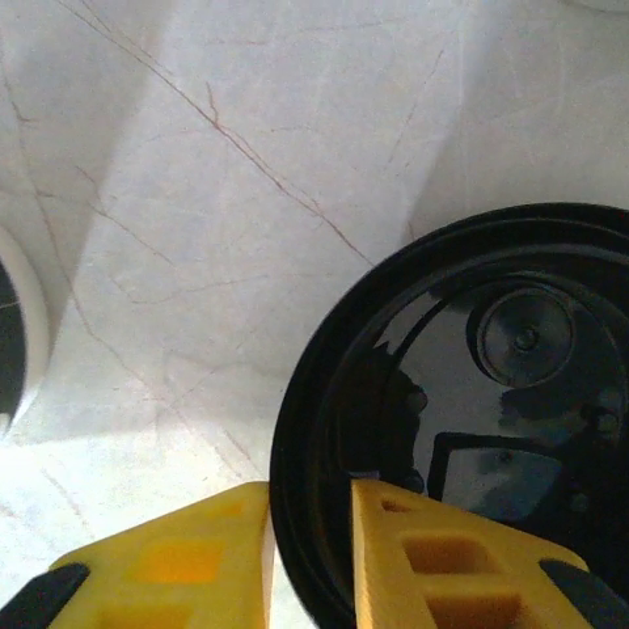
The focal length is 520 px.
> L/R offset to the black lid seen at 519,393 from the tips (cm)?
right by 4.0cm
> how far ahead along the gripper direction is the black lid seen at 519,393
[cm]
around 1.5cm
> State the up/down offset of the black lid seen at 519,393 from the gripper's pointing line in the end effector's frame. [cm]
up by 1.5cm
